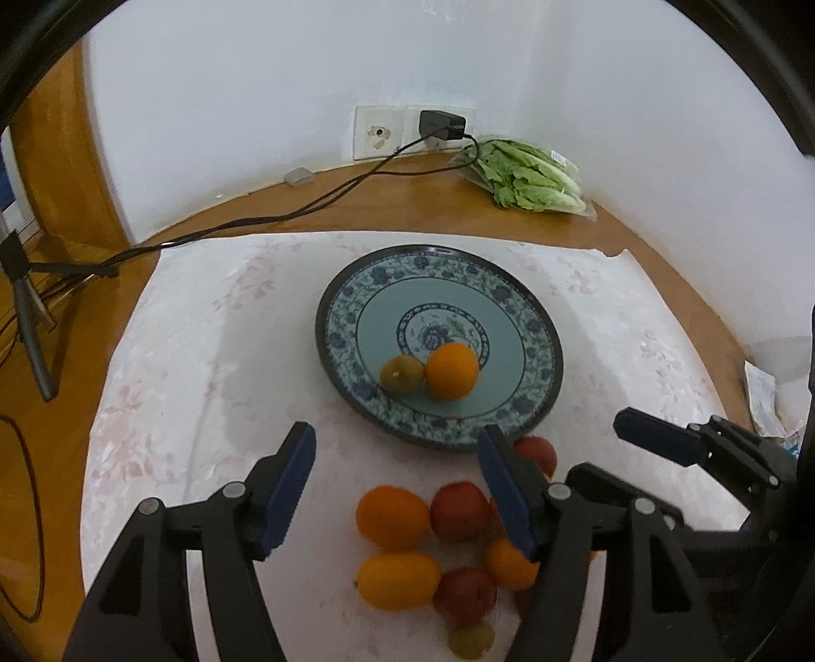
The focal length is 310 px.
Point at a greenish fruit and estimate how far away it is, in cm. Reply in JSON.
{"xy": [401, 375], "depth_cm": 17.4}
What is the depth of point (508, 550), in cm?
12.0
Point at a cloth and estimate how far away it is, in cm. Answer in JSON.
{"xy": [194, 357], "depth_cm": 18.7}
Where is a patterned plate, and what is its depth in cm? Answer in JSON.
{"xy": [545, 352], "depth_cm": 21.3}
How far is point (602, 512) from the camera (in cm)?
6.5
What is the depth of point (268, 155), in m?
0.32
